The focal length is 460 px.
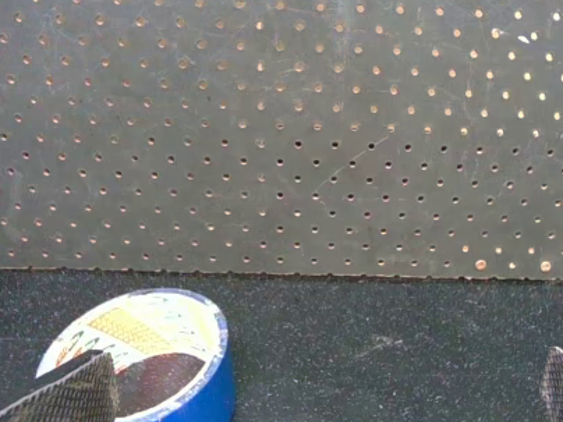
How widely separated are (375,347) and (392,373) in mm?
23

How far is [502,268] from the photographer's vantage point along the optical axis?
336mm

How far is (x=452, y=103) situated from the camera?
298 mm

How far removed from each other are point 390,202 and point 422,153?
0.042 m

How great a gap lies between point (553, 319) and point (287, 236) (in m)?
0.201

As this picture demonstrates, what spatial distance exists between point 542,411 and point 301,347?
0.481 feet

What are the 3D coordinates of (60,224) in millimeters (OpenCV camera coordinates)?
(-164, 11, 361)

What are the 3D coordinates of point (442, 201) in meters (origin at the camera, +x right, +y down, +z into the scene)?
(0.117, -0.007, 0.322)

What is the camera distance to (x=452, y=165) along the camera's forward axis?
312 millimetres

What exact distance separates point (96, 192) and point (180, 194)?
6.1 cm

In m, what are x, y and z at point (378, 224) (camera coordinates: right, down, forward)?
(0.072, 0.010, 0.334)

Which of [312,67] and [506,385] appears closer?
[506,385]

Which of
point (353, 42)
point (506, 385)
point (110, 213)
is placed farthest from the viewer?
point (110, 213)

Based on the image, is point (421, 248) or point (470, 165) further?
point (421, 248)

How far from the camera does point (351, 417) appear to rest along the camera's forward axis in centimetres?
24.8

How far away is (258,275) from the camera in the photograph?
0.360 metres

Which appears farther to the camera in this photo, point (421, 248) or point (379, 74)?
point (421, 248)

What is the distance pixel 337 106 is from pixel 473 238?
0.142 metres

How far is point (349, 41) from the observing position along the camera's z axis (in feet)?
0.957

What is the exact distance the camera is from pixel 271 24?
0.294 m

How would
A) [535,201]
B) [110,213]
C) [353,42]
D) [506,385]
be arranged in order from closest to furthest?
[506,385]
[353,42]
[535,201]
[110,213]

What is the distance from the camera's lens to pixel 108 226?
1.173 ft

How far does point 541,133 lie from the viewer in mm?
299
